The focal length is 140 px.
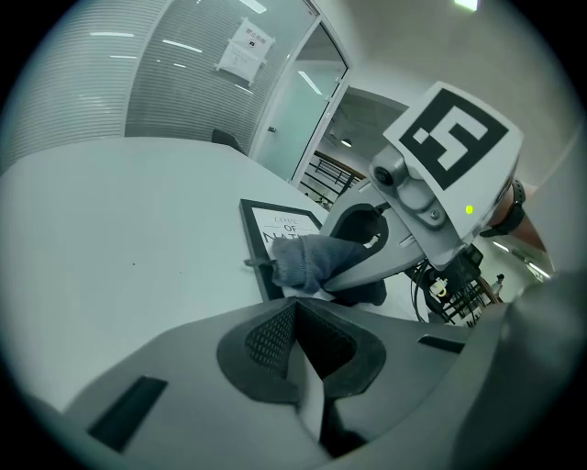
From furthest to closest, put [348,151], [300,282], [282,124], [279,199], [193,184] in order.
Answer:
[348,151] → [282,124] → [279,199] → [193,184] → [300,282]

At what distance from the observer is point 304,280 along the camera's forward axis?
0.10 m

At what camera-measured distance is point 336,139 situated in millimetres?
4747

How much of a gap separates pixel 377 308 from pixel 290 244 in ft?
0.60

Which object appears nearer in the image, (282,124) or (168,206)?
(168,206)

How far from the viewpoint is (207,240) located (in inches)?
5.42

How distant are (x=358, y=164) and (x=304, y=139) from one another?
12.475 feet

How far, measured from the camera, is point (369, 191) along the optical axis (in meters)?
0.12

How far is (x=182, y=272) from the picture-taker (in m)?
0.10

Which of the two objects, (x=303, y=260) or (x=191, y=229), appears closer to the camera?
(x=303, y=260)

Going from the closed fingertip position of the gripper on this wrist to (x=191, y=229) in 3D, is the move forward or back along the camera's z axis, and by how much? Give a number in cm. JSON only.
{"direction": "forward", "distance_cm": 2.8}

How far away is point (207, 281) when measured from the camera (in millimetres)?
106

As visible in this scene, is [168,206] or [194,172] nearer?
[168,206]

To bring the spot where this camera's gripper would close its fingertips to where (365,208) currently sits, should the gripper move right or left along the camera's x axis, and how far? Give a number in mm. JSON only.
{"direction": "right", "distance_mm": 60}

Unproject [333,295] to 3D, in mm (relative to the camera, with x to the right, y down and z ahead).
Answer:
(42, 67, 139)

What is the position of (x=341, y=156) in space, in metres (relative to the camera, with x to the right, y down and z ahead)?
(1.873, -3.047, 4.997)

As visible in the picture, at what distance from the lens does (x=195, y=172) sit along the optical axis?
0.25 meters

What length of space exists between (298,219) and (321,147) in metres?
6.10

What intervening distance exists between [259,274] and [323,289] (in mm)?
68

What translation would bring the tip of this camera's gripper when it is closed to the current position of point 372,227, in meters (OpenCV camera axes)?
(0.081, -0.060, 0.036)

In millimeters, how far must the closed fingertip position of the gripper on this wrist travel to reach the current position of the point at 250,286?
50

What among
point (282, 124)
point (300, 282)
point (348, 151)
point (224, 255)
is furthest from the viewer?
point (348, 151)

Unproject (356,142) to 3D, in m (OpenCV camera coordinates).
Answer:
(2.337, -3.418, 4.489)

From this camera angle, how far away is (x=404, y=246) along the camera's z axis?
8.8 centimetres

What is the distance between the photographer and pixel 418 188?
0.249 ft

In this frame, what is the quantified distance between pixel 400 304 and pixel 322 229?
21.8 cm

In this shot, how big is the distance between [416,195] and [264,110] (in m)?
1.68
